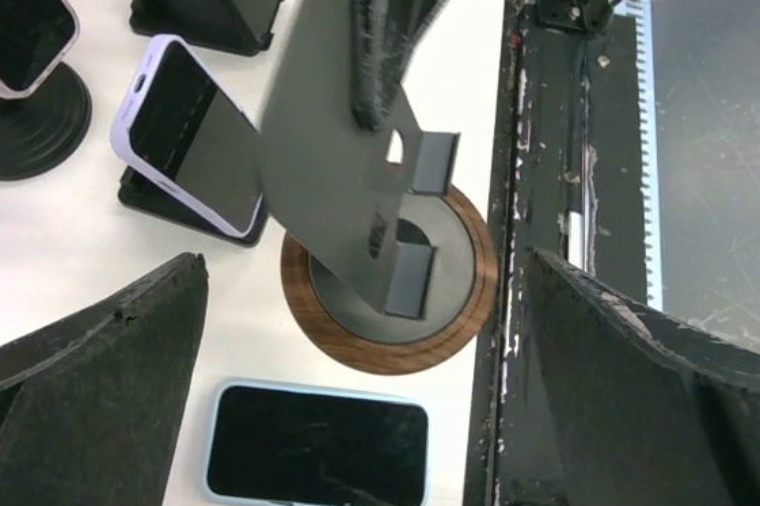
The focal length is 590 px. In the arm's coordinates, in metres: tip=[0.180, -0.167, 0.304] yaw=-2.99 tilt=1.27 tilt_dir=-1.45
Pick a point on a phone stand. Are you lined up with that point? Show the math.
Phone stand: at (338, 177)
Going straight down, the gripper lands at: (362, 278)
Gap right in the picture: about -0.007 m
Gap up in the picture: about 0.019 m
Picture right, in the arm's axes = (cos(yaw), sin(yaw)) = (cos(-2.99), sin(-2.99)) = (-0.989, -0.151)
Picture up, in the arm's axes = (-sin(yaw), cos(yaw)) = (0.151, -0.989)
Move = gap right * picture right + gap up * picture up = -0.007 * (-0.989, -0.151) + 0.019 * (0.151, -0.989) = (0.010, -0.018) m
Goal = tip + move = (0.180, -0.167) + (0.010, -0.018) = (0.190, -0.185) m
Length of the move = sqrt(0.010^2 + (-0.018)^2) = 0.021 m
Lined up (within 0.02 m)? 0.021 >= 0.02, so no
